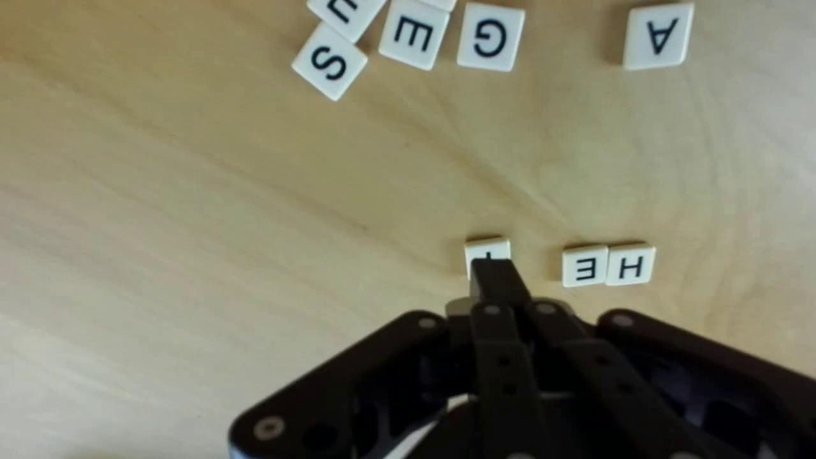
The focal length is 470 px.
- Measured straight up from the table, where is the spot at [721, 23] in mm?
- Its height is 0 mm.
